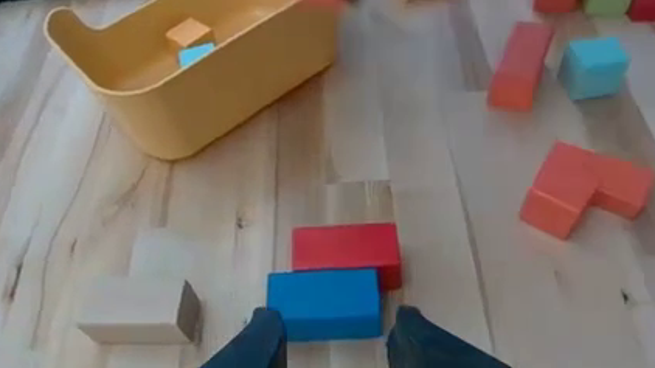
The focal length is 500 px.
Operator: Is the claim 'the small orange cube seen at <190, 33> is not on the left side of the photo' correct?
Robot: No.
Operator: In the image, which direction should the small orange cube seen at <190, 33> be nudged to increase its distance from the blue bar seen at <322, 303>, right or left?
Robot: Left.
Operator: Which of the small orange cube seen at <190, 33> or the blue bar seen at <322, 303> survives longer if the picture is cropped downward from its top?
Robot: The blue bar.
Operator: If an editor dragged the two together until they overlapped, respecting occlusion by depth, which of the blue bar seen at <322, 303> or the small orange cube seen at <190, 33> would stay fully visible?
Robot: The blue bar.
